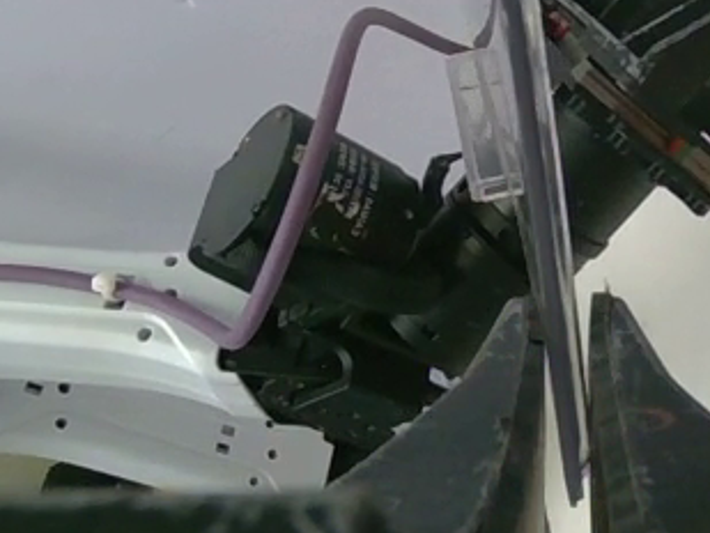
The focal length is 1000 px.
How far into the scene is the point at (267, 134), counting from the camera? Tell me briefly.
It's about 355mm away.
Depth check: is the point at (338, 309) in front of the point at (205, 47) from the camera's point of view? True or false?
True
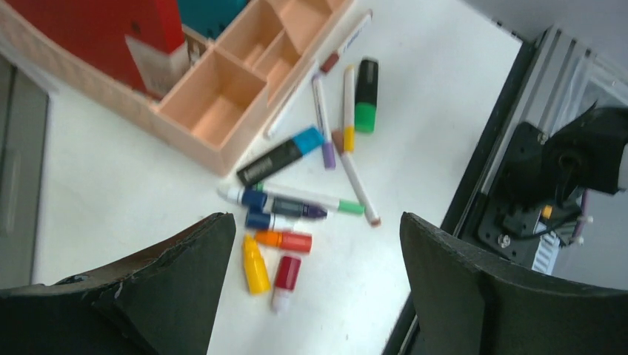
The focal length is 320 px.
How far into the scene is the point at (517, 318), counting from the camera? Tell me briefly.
It's about 61mm away.
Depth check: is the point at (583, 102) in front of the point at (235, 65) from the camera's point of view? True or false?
False
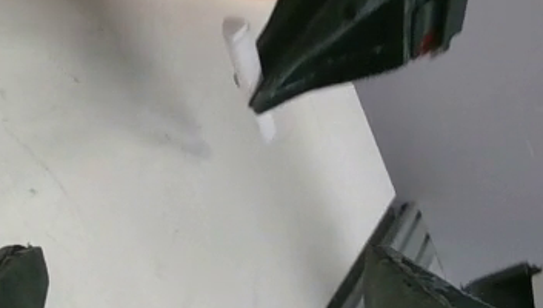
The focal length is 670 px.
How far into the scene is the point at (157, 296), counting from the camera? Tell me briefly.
It's about 336mm away.
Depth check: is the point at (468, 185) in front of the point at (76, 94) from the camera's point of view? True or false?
False
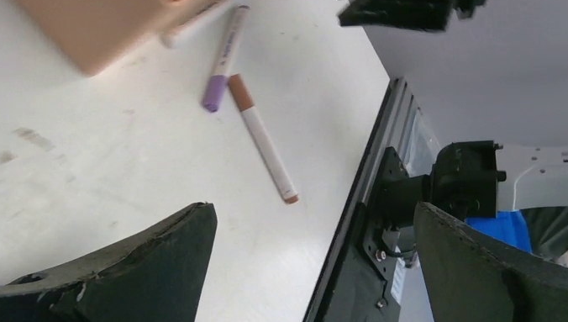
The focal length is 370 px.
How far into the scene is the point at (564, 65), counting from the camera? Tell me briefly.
It's about 579mm away.
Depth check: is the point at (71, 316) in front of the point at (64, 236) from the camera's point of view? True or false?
True
